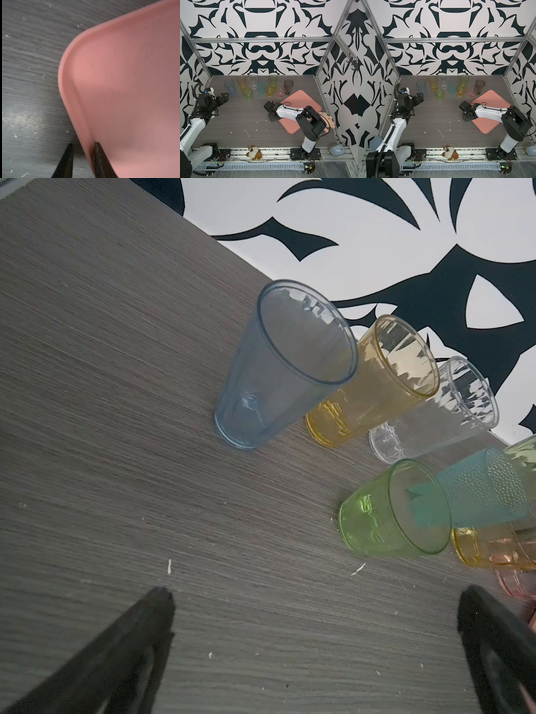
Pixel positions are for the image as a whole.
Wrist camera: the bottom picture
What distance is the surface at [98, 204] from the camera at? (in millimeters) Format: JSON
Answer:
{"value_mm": 350}
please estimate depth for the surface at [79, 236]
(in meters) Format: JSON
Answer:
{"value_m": 0.324}
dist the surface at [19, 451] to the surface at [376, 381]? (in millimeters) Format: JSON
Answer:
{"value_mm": 273}
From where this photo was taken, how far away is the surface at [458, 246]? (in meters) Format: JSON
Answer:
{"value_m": 0.369}
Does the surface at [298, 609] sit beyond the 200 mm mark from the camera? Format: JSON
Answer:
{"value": true}
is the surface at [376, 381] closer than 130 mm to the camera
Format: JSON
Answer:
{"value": false}
